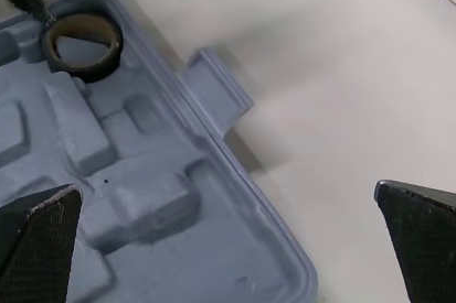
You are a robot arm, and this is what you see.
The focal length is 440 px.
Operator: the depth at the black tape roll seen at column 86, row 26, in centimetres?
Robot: roughly 23.7 cm
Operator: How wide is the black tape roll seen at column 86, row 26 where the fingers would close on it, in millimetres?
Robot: roughly 42 mm
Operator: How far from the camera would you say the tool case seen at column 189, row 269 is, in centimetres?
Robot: roughly 17.5 cm
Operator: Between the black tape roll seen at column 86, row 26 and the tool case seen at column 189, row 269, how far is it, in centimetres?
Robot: roughly 14.4 cm
